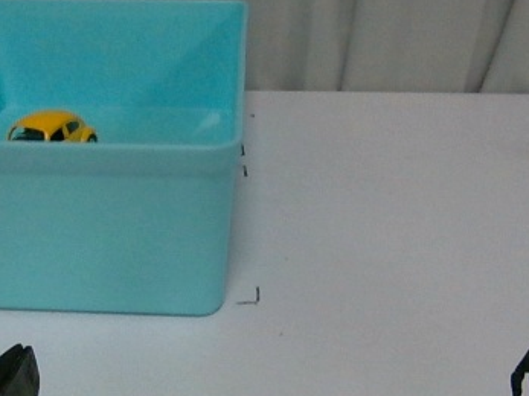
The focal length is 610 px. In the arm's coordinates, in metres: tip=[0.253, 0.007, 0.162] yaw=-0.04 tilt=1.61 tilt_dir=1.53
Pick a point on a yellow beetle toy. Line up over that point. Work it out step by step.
Yellow beetle toy: pixel (52, 128)
Where the gripper would land: below the image
Offset right in the image: about -0.139 m
Offset up in the image: about 0.387 m
Image right, in the arm's axes = (cos(yaw), sin(yaw)) = (cos(-0.04), sin(-0.04)) = (0.999, -0.040)
Image up, in the arm's axes = (-sin(yaw), cos(yaw)) = (0.040, 0.999)
Move = offset right * image right + offset up * image up = -0.139 * (0.999, -0.040) + 0.387 * (0.040, 0.999) = (-0.123, 0.392) m
Target = tip + move = (0.253, 0.007) + (-0.123, 0.392) = (0.130, 0.399) m
Distance to move = sqrt((-0.123)^2 + 0.392^2) = 0.411 m
Lined up to begin with (within 0.02 m)? 0.411 >= 0.02, so no
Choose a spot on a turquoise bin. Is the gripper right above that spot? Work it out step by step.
Turquoise bin: pixel (22, 221)
Where the gripper would land: below the image
Offset right in the image: about -0.104 m
Offset up in the image: about 0.188 m
Image right, in the arm's axes = (cos(yaw), sin(yaw)) = (cos(-0.04), sin(-0.04)) = (0.999, -0.040)
Image up, in the arm's axes = (-sin(yaw), cos(yaw)) = (0.040, 0.999)
Move = offset right * image right + offset up * image up = -0.104 * (0.999, -0.040) + 0.188 * (0.040, 0.999) = (-0.096, 0.192) m
Target = tip + move = (0.253, 0.007) + (-0.096, 0.192) = (0.157, 0.199) m
Distance to move = sqrt((-0.096)^2 + 0.192^2) = 0.215 m
Lined up (within 0.02 m)? 0.215 >= 0.02, so no
